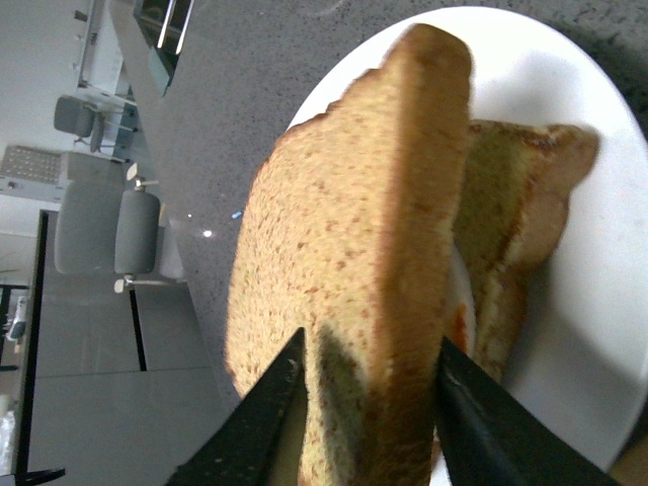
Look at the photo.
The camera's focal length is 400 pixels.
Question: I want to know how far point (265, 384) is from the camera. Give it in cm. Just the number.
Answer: 7.8

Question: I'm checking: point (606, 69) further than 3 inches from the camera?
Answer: yes

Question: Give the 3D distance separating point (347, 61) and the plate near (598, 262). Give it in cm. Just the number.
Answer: 14.7

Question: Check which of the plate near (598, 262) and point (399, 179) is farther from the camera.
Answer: plate near (598, 262)

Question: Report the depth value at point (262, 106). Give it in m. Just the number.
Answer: 0.334

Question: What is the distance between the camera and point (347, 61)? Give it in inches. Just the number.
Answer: 7.8

